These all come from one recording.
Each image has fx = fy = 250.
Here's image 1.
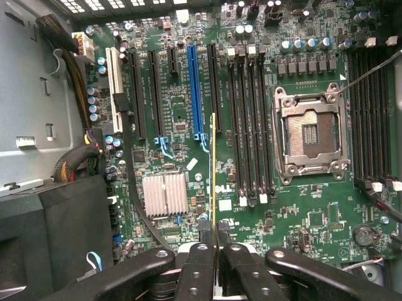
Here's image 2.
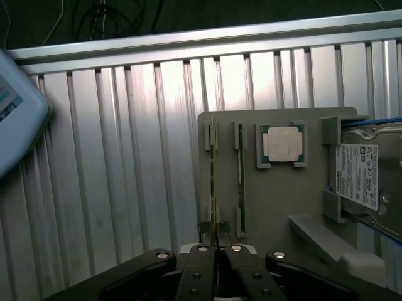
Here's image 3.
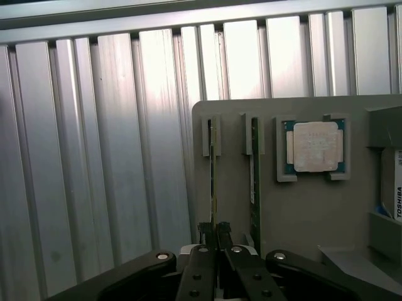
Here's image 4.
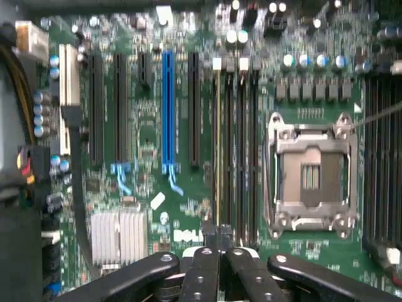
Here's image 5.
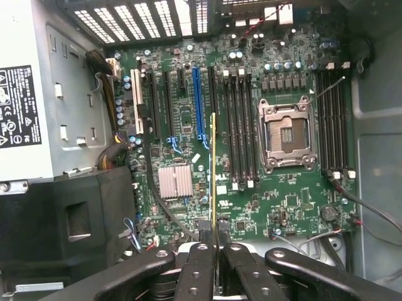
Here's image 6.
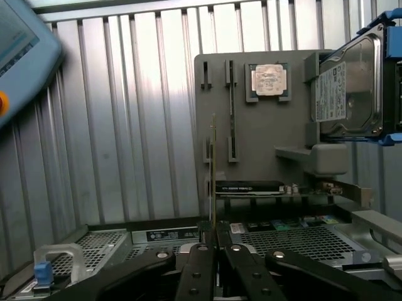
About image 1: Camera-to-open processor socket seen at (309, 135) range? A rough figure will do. ~257 millimeters
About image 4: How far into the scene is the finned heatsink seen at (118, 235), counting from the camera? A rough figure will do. ~203 millimeters
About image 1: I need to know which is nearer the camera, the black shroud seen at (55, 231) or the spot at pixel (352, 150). the black shroud seen at (55, 231)
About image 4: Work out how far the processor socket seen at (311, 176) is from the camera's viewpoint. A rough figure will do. ~200 millimeters
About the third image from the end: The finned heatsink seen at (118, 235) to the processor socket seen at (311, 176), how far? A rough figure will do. ~165 millimeters
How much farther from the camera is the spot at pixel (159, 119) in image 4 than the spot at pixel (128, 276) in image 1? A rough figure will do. 122 millimeters
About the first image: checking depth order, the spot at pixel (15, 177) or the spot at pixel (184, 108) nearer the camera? the spot at pixel (15, 177)
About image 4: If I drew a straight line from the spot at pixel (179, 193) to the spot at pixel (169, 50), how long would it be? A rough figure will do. ~120 millimeters
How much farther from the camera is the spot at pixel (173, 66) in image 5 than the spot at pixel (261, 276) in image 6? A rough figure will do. 254 millimeters
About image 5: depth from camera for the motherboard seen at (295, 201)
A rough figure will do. ~344 millimeters
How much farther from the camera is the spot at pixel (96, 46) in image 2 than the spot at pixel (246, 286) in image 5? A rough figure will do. 251 millimeters
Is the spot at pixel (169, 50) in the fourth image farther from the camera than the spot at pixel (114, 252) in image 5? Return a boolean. false
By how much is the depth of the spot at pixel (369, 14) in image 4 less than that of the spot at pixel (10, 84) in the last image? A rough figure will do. 141 millimeters
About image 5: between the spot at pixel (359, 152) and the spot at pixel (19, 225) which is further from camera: the spot at pixel (359, 152)
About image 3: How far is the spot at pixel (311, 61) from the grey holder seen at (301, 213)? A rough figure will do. ~143 millimeters
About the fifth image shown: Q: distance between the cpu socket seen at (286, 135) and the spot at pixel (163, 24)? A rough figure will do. ~211 millimeters
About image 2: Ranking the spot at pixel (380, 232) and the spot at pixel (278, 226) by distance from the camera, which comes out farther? the spot at pixel (278, 226)
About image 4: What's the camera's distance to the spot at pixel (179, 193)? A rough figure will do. ~207 millimeters
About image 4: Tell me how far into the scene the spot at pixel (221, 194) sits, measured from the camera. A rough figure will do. ~203 millimeters
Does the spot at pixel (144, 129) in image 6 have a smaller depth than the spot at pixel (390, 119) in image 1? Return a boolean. false
